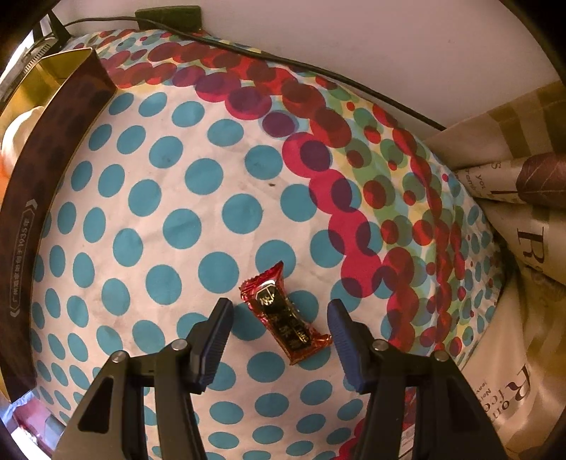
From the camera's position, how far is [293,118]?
138mm

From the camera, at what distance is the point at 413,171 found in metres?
0.154

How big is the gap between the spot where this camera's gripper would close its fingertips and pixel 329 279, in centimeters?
3.5

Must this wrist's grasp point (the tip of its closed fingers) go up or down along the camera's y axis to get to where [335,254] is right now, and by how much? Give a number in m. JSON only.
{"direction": "up", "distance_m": 0.028}

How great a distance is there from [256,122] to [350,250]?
0.109 meters

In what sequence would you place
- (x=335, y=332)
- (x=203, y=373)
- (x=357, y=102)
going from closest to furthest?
(x=203, y=373), (x=335, y=332), (x=357, y=102)

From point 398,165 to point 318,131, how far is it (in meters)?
0.074

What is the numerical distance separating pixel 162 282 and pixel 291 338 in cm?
8.2

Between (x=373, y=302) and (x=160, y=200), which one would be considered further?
(x=373, y=302)

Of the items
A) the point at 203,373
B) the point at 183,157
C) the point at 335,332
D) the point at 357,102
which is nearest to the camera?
the point at 203,373

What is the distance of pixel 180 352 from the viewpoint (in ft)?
0.228

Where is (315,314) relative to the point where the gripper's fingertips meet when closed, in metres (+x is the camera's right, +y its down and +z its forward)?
(0.023, 0.010, 0.002)

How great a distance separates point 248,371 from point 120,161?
16.8 cm

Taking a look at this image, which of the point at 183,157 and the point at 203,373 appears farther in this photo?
the point at 183,157

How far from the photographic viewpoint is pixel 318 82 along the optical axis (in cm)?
14.3

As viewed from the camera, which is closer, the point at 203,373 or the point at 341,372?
the point at 203,373

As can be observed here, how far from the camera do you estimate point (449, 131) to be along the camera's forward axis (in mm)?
127

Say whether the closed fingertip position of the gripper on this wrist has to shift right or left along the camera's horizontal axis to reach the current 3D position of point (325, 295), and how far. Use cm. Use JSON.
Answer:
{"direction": "right", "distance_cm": 3.0}

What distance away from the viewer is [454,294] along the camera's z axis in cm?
16.1

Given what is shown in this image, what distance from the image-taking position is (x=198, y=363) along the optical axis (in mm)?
68

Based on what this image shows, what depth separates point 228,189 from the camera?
127 millimetres

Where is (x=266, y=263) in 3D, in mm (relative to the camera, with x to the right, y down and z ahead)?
(-8, 11, 129)

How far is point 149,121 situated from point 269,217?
0.115 m

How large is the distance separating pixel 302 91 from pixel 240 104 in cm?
5.1

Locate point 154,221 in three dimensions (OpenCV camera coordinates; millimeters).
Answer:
(-77, -14, 117)

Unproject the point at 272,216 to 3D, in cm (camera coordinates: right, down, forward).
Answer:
(-0.4, -1.7, 13.1)

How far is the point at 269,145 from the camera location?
133mm
